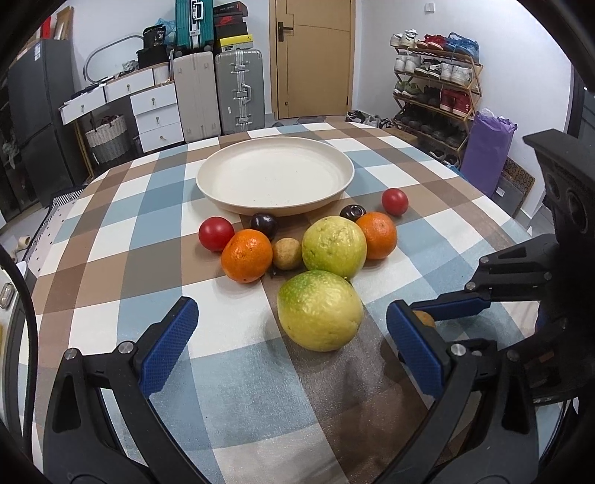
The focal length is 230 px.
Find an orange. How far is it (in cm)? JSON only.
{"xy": [246, 256], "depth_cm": 15.5}
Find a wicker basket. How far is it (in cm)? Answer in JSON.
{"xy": [108, 140], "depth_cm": 116.1}
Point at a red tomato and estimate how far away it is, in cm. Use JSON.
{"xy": [215, 231], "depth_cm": 18.5}
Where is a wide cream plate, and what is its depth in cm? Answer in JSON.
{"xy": [282, 175], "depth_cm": 29.8}
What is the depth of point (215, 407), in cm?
10.4
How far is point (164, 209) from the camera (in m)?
0.254
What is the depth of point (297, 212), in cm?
21.7
